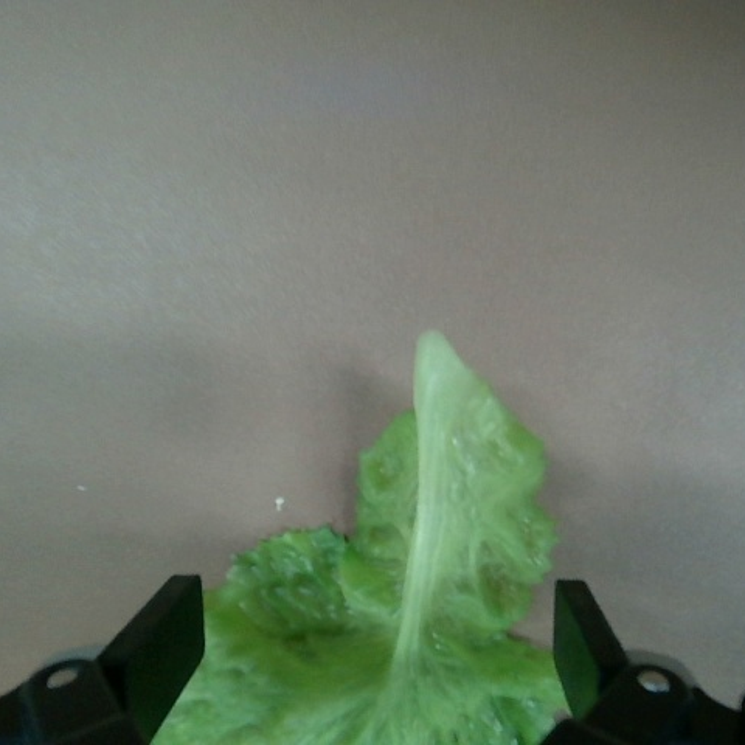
Q1. The gripper tips — how far from the lettuce?
A1. 1.8 centimeters

